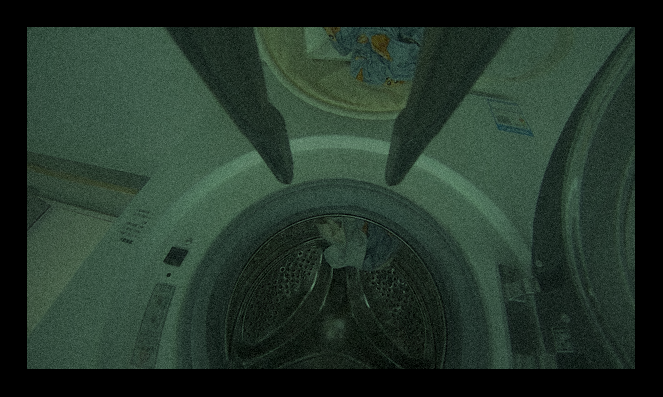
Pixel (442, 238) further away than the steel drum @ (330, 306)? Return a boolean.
False
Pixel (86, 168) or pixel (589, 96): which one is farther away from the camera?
Pixel (86, 168).
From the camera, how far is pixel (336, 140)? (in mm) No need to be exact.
402mm.
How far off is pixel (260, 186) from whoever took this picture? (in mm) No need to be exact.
357mm.
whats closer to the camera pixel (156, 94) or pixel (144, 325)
Pixel (144, 325).
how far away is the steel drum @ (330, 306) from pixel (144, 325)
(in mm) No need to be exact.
421mm.
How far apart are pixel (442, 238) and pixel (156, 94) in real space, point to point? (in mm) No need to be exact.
897mm.
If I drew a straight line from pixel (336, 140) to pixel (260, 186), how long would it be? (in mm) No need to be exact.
148mm.
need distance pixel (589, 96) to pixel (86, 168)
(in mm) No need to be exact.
1743mm.
